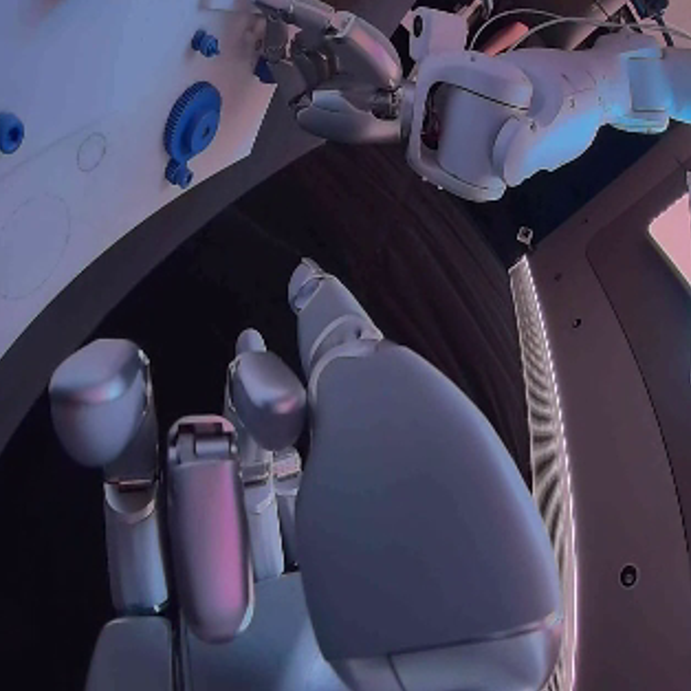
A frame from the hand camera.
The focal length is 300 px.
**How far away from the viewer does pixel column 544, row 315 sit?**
Around 6.9 feet.

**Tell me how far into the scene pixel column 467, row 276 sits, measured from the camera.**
Close to 6.1 feet.

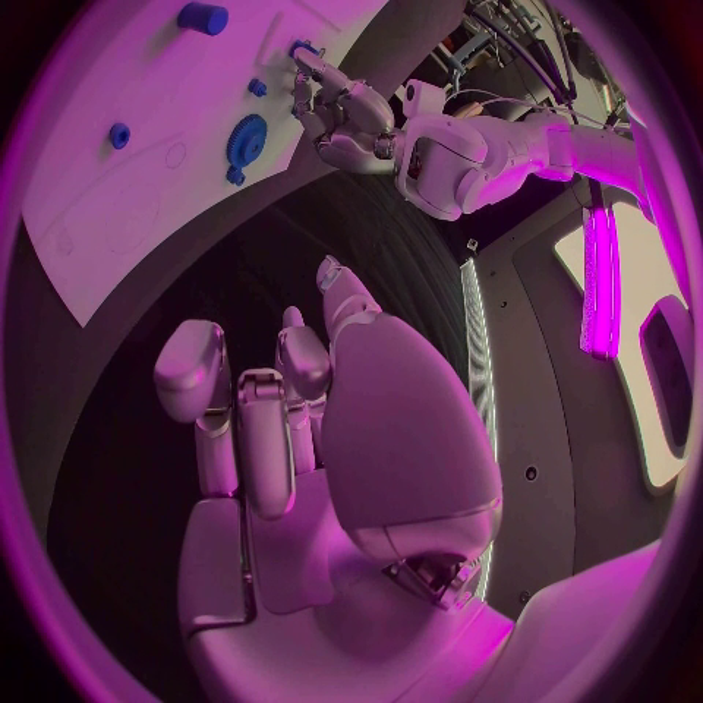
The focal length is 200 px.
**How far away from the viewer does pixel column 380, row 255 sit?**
Around 3.7 feet.

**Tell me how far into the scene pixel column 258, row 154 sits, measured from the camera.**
Close to 0.6 feet.

